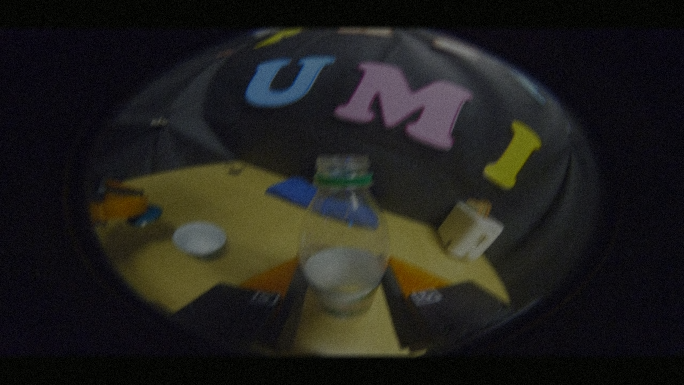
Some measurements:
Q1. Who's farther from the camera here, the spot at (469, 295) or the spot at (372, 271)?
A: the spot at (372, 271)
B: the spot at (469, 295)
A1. A

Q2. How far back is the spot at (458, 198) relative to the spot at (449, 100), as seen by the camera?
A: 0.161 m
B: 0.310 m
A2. A

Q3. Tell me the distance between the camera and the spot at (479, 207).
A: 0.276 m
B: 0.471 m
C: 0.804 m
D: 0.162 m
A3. B

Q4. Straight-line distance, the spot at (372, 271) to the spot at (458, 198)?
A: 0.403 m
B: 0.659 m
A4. B

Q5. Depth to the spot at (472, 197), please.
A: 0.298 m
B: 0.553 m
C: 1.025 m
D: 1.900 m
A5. B

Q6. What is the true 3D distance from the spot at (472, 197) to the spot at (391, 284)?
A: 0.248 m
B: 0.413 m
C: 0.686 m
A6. C

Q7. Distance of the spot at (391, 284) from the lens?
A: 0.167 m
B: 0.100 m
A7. B

